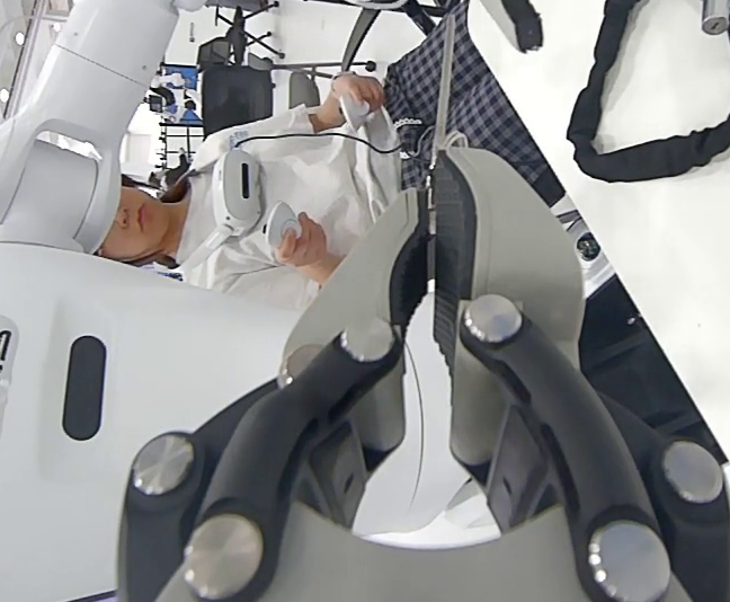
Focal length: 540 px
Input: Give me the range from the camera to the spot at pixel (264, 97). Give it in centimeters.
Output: 266.2 centimeters
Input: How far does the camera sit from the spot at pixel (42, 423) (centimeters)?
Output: 35.1 centimeters
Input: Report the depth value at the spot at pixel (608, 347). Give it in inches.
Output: 37.1 inches
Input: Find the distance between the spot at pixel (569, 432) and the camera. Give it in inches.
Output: 2.8 inches
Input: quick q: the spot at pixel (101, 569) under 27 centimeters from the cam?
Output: No
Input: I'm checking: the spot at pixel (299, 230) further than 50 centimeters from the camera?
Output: Yes
